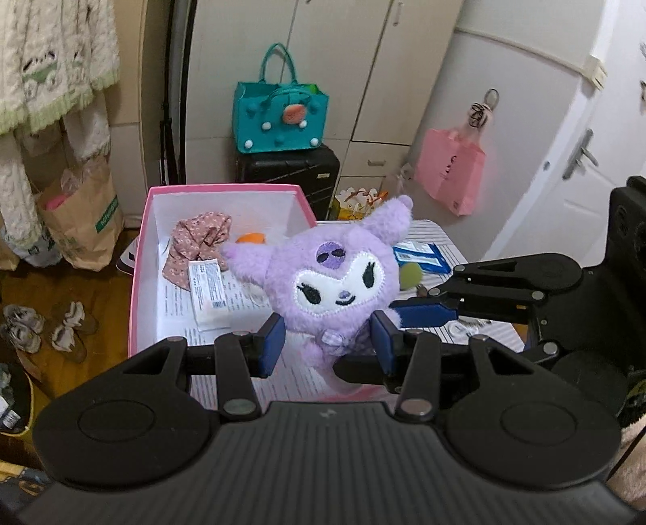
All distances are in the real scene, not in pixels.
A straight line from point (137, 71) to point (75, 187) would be 46.0cm long.
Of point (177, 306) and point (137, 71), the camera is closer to point (177, 306).
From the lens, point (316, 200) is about 111.8cm away.
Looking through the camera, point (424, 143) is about 117.6cm away.
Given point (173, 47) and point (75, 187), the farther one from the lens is point (173, 47).
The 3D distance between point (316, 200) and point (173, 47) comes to 86.0cm.
